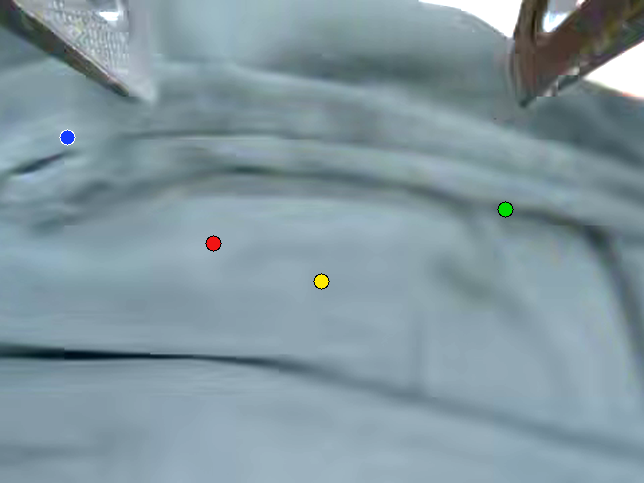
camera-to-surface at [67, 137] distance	0.170 m
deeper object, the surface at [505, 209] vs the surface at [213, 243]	the surface at [505, 209]
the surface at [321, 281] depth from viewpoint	0.196 m
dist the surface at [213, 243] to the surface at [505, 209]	0.144 m
